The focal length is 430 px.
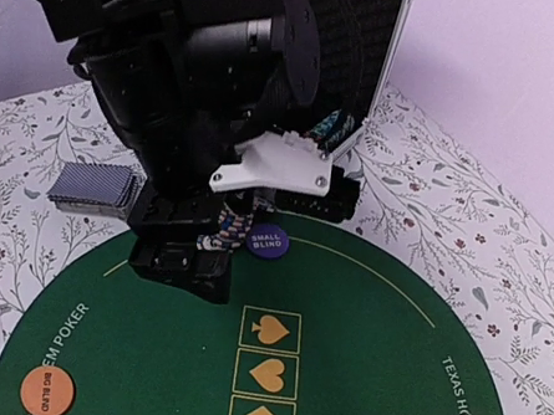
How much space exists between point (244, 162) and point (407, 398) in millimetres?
262

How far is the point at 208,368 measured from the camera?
0.344 metres

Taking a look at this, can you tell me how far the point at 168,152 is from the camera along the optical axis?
24.7 cm

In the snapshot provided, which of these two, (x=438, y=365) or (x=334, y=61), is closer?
(x=438, y=365)

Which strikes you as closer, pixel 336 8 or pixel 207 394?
pixel 207 394

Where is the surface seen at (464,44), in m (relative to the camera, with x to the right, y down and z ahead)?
(0.304, -0.270, 0.611)

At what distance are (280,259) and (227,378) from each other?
0.471ft

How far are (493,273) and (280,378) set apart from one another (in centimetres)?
30.8

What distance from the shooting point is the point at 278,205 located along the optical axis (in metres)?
0.482

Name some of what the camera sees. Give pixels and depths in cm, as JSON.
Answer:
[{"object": "purple disc", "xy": [268, 242], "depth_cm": 44.8}]

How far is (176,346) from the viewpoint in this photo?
35.3 centimetres

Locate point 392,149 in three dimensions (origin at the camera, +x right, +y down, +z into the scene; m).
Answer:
(0.175, -0.089, 0.624)

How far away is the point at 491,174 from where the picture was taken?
63.3cm

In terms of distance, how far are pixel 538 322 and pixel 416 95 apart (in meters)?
0.462

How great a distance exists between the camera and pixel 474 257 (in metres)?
0.495

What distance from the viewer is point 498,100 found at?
58.7cm

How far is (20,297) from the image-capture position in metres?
0.354

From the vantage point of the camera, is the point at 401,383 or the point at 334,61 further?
the point at 334,61
